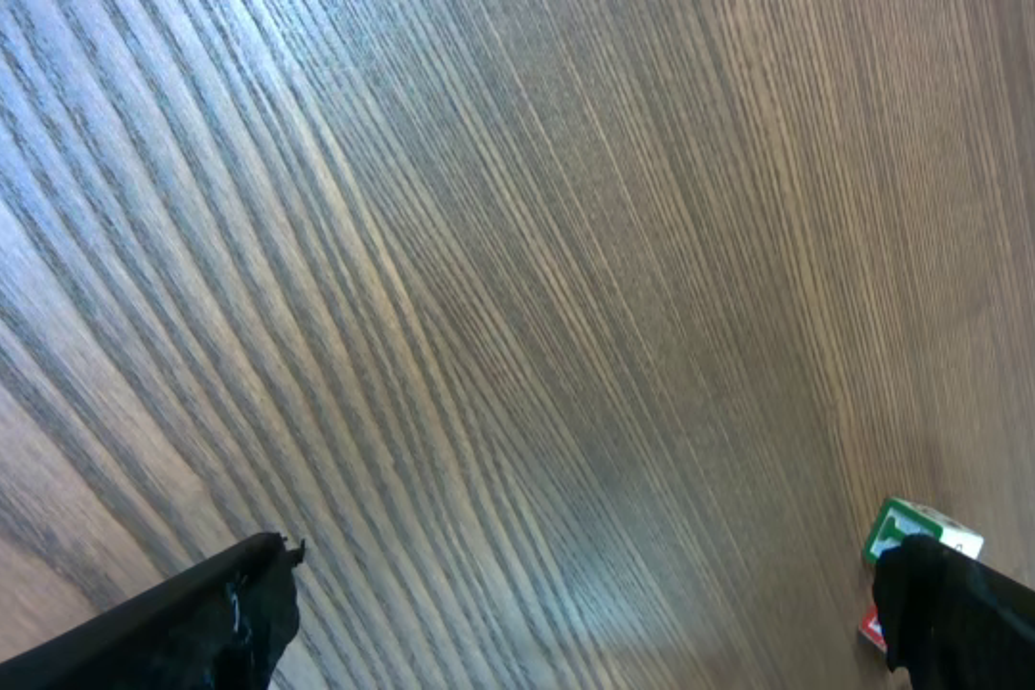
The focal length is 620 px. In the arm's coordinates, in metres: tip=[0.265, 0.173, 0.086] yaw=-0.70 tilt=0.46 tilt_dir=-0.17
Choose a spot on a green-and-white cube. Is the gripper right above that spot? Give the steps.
Green-and-white cube: pixel (907, 518)
Where the gripper would land: (462, 387)
Offset right in the picture ≈ 0.185 m
Offset up in the picture ≈ -0.077 m
Picture right, in the arm's axes = (cos(yaw), sin(yaw)) = (cos(-0.70), sin(-0.70)) = (0.765, -0.644)
Picture up, in the arm's axes = (-sin(yaw), cos(yaw)) = (0.644, 0.765)
Move = offset right · picture right + offset up · picture up = 0.185 · (0.765, -0.644) + (-0.077) · (0.644, 0.765) = (0.092, -0.178) m
Target = tip + move = (0.265, 0.173) + (0.092, -0.178) = (0.357, -0.005) m
Distance to move = √(0.092² + (-0.178)²) = 0.200 m
Lined up (within 0.02 m)? 0.200 ≥ 0.02, so no
